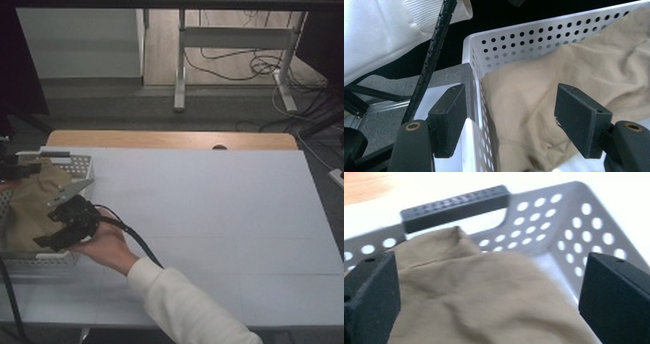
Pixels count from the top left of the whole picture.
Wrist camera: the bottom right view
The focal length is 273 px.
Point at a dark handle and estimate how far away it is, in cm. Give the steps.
Location: (456, 206)
Edge pixels: (403, 222), (510, 194)
Size in the image = sqrt((510 - 403)^2 + (222 - 194)^2) = 111 px
True size ≈ 7.7 cm
Depth = focal length * true size / size in the image = 273 * 7.7 / 111 = 18.9 cm
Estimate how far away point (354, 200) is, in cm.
31.2
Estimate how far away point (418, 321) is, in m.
0.172
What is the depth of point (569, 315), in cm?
17.2
